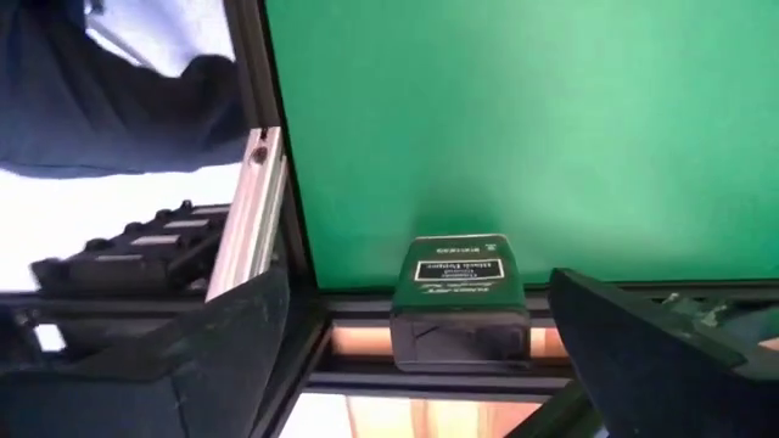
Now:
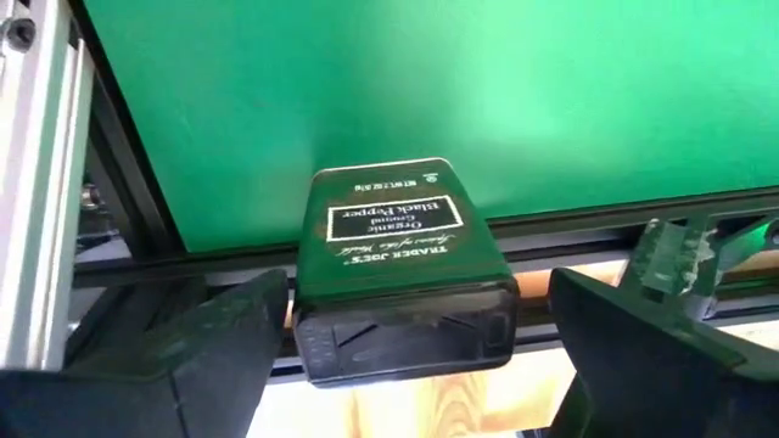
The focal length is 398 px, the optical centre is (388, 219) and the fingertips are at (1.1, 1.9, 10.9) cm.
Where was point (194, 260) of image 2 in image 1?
[322, 294]
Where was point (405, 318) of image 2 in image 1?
[456, 324]
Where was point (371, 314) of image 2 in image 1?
[435, 319]
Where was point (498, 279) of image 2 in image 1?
[516, 306]
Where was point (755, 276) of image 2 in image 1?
out of view
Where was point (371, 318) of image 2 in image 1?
[435, 322]
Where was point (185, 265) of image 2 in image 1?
[317, 296]
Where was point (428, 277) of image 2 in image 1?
[472, 302]
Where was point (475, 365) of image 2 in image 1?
[501, 364]
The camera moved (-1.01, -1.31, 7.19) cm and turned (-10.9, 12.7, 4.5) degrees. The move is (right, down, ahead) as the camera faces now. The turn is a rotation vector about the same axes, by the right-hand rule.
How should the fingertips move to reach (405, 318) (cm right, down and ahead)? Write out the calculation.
Match in image 1: (456, 324)
Lens distortion: small
With the camera's turn undone = (456, 324) rotated by (10.9, -12.7, -4.5) degrees = (371, 243)
Disparity in y = 243 - 318 = -75 px
Pixels from centre = 243 - 219 = 24 px
Depth = (focal length * move down - pixels from centre * move ahead) / disparity = (398 * (-1.31) - 24 * 7.19) / (-75) = (-521.38 - 172.56) / (-75) = -693.94 / (-75) = 9.3 cm
Right of the camera = (x - centre x) * depth / focal length = (405 - 388) * 9.3 / 398 = 0.4 cm
Down from the camera = (y - centre y) * depth / focal length = (318 - 219) * 9.3 / 398 = 2.3 cm
Offset = (right, down, depth) - fingertips = (0.4, 2.3, 9.3) - (1.1, 1.9, 10.9) = (-0.7, 0.4, -1.6) cm
Would the fingertips close on that exact spot? yes
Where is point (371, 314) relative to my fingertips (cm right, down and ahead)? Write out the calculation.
Match in image 1: (435, 319)
Lens distortion: small
With the camera's turn undone = (435, 319) rotated by (10.9, -12.7, -4.5) degrees = (351, 240)
Disparity in y = 240 - 314 = -74 px
Pixels from centre = 240 - 219 = 21 px
Depth = (focal length * move down - pixels from centre * move ahead) / disparity = (398 * (-1.31) - 21 * 7.19) / (-74) = (-521.38 - 150.99) / (-74) = -672.37 / (-74) = 9.1 cm
Right of the camera = (x - centre x) * depth / focal length = (371 - 388) * 9.1 / 398 = -0.4 cm
Down from the camera = (y - centre y) * depth / focal length = (314 - 219) * 9.1 / 398 = 2.2 cm
Offset = (right, down, depth) - fingertips = (-0.4, 2.2, 9.1) - (1.1, 1.9, 10.9) = (-1.5, 0.3, -1.8) cm
Would the fingertips close on that exact spot? yes
